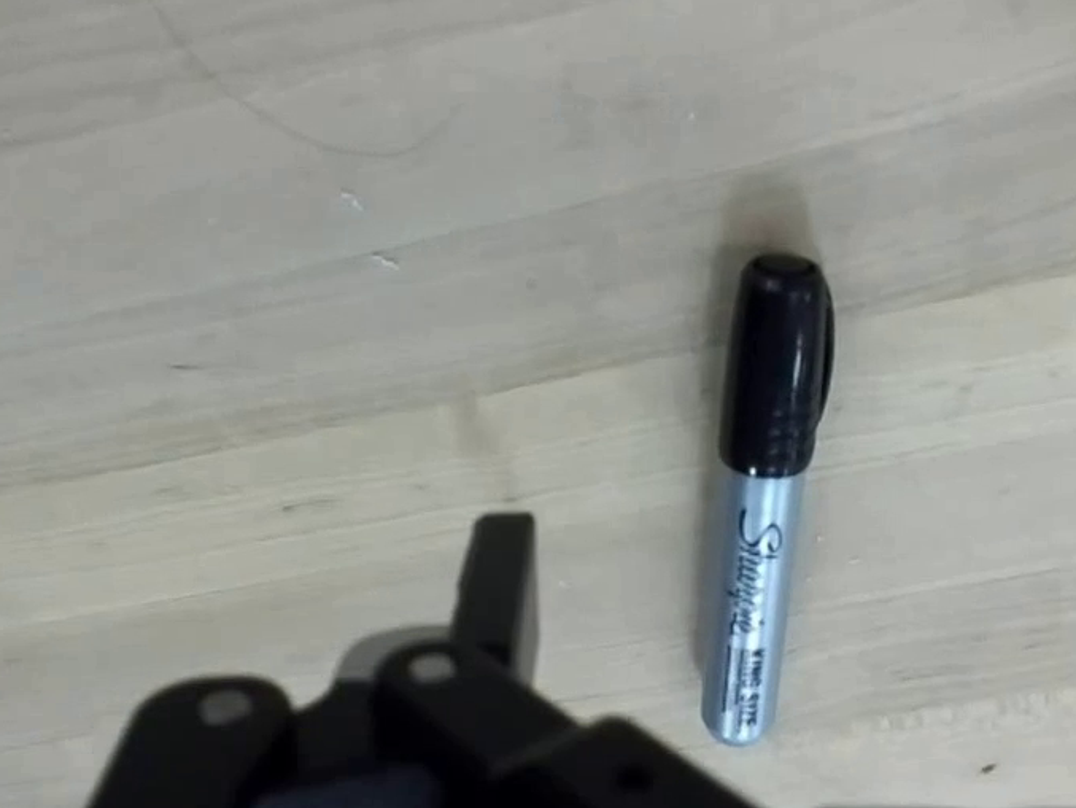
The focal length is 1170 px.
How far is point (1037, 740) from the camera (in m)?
0.343
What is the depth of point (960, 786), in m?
0.354
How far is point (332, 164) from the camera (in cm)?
26.6
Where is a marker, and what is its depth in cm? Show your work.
Pixel: (763, 514)
Edge pixels: (712, 493), (800, 504)
Span in pixels = √((800 - 712)² + (504 - 493)²) = 89 px
True span ≈ 2.2 cm
Distance = focal length · true span / span in pixels = 1170 · 2.2 / 89 = 28.9 cm
